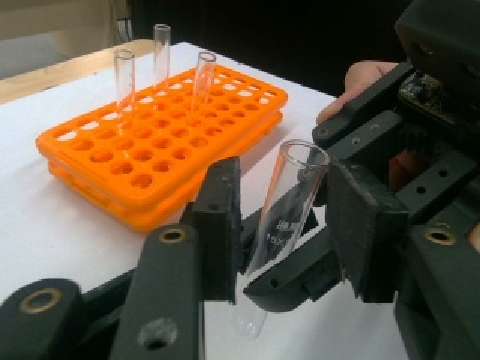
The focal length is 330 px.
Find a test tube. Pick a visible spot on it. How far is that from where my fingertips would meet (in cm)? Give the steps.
Where the fingertips would meet: pixel (280, 185), depth ≈ 11.2 cm
Test tube: pixel (302, 167), depth ≈ 9.1 cm
Ahead = object depth - fingertip depth = 9.1 - 11.2 = -2.1 cm
Right of the fingertips ≈ 0.4 cm
Down from the fingertips ≈ -0.6 cm
Total distance = sqrt(ahead^2 + right^2 + down^2) = sqrt((-2.1)^2 + 0.4^2 + (-0.6)^2) = 2.2 cm
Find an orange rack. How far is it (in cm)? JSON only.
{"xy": [134, 156], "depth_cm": 26.8}
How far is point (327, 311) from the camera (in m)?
0.24
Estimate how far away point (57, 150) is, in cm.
25.8
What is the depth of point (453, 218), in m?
0.10
